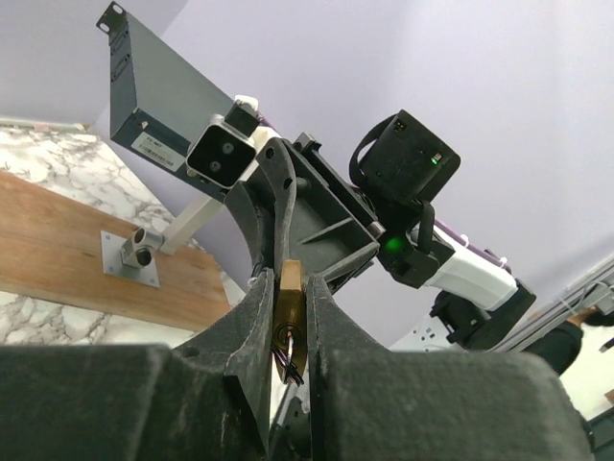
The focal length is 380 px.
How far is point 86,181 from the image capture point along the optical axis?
0.730 m

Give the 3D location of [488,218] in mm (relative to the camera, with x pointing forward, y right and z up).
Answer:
(804, 385, 36)

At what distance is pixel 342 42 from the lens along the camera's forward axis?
2.540 ft

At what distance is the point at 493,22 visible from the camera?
71.6 centimetres

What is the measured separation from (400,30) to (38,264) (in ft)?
2.470

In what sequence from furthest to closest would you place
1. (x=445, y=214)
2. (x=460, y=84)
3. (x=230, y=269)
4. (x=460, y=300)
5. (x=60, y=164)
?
(x=230, y=269) > (x=445, y=214) > (x=460, y=84) > (x=60, y=164) > (x=460, y=300)

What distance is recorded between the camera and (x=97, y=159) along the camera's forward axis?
0.810 meters

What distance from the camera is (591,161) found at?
745 mm

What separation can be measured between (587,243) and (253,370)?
36.45 inches

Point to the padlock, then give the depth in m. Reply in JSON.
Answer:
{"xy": [290, 305], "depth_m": 0.127}

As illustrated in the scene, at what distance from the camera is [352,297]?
35.46 inches

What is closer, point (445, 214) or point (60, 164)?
point (60, 164)

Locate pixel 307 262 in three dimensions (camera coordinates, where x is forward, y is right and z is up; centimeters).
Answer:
(19.0, -0.1, -1.4)

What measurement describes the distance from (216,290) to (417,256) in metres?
0.545

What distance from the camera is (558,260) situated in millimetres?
800

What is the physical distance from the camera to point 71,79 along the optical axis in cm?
74.4

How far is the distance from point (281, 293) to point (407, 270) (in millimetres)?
239

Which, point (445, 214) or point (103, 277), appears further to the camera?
point (445, 214)
